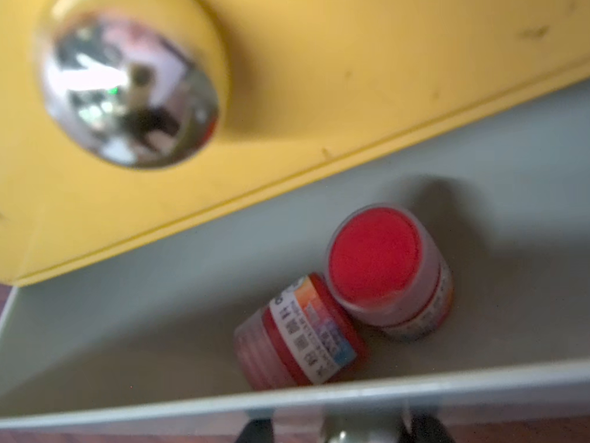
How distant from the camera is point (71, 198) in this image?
0.083 meters

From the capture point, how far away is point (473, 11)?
0.158ft

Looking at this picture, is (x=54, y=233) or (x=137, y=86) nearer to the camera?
(x=137, y=86)

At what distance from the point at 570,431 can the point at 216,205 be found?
12.6 cm

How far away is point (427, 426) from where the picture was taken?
8.5 cm

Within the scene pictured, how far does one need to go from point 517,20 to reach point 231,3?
0.037 meters

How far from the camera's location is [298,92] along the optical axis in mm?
58

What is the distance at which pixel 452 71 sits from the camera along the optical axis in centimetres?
5.5

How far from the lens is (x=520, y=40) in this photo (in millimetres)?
50

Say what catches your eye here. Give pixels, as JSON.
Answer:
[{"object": "grey bottom drawer", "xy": [171, 410]}]

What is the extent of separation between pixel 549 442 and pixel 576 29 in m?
0.122

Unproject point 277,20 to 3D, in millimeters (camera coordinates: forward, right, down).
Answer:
(51, -2, -24)

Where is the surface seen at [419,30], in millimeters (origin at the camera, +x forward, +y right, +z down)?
(50, 16, -23)

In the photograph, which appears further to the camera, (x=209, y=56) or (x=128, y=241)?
(x=128, y=241)

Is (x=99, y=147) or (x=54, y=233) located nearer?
(x=99, y=147)

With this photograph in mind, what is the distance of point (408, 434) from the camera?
0.089m

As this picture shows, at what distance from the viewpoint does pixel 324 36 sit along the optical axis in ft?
0.169
